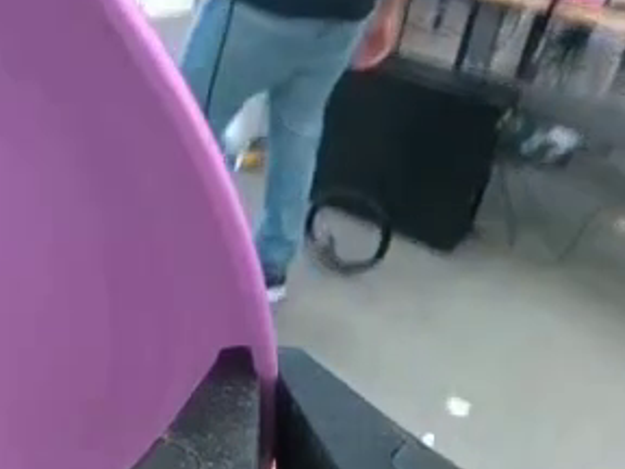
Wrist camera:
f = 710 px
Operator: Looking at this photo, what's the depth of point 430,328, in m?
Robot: 2.192 metres
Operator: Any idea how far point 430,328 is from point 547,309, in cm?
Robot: 43.9 centimetres
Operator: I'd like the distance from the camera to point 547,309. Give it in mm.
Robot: 2384 millimetres
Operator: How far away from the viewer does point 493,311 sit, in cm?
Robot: 232.0 centimetres
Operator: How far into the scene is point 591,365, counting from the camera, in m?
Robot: 2.186 metres
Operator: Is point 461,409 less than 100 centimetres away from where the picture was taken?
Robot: No
